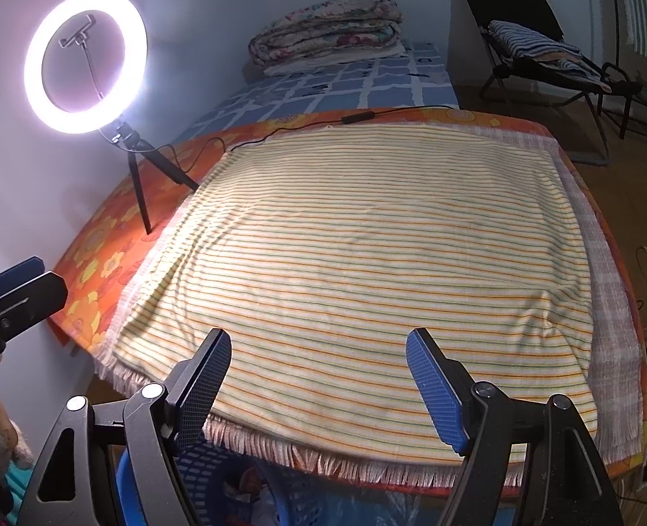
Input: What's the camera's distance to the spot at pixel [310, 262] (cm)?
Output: 31.1 centimetres
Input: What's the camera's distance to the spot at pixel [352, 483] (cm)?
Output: 17.3 centimetres
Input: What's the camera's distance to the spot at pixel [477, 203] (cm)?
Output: 31.0 centimetres
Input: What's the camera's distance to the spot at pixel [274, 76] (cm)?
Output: 118.8 centimetres
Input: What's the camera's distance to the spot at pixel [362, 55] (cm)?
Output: 105.1 centimetres
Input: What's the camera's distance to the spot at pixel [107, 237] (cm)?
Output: 53.1 centimetres
